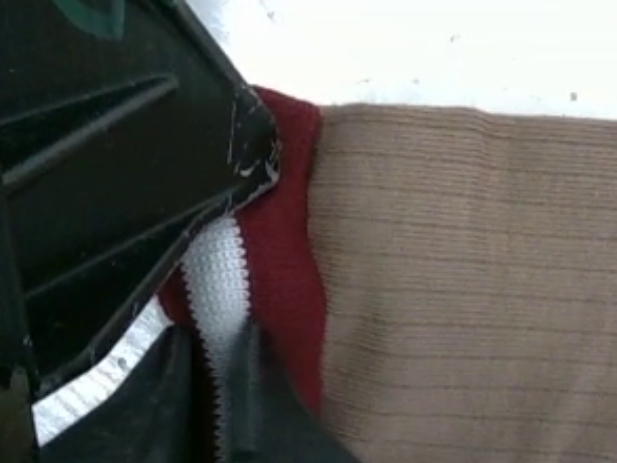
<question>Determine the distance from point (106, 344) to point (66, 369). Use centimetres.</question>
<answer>roughly 0.7 centimetres</answer>
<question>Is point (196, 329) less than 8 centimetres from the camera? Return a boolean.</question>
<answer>false</answer>
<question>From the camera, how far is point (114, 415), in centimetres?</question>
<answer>roughly 9.6 centimetres</answer>
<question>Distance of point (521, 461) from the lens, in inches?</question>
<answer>roughly 6.2 inches</answer>
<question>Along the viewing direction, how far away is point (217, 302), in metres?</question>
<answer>roughly 0.152 metres</answer>
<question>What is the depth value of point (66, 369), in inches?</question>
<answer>roughly 3.4 inches</answer>
